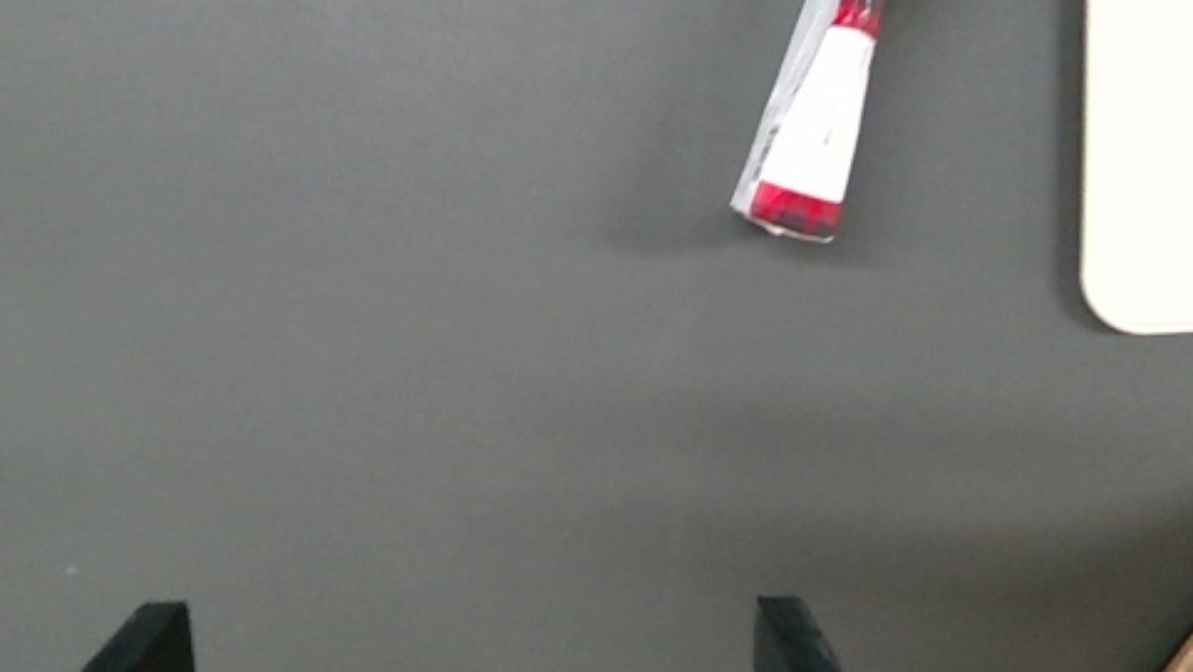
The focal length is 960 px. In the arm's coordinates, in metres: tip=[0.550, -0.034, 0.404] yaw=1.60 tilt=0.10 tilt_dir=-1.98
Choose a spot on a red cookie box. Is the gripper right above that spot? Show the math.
Red cookie box: pixel (871, 1)
Spot straight below the gripper: (574, 306)
Error right in the image ~ 0.133 m
Error up in the image ~ 0.145 m
Image right, in the arm's axes = (cos(yaw), sin(yaw)) = (cos(1.60), sin(1.60)) = (-0.029, 1.000)
Image up, in the arm's axes = (-sin(yaw), cos(yaw)) = (-1.000, -0.029)
Move = error right * image right + error up * image up = 0.133 * (-0.029, 1.000) + 0.145 * (-1.000, -0.029) = (-0.149, 0.129) m
New position = tip + move = (0.550, -0.034) + (-0.149, 0.129) = (0.401, 0.095) m
Length of the move = sqrt((-0.149)**2 + 0.129**2) = 0.197 m
Lined up (within 0.02 m)? 0.197 >= 0.02, so no
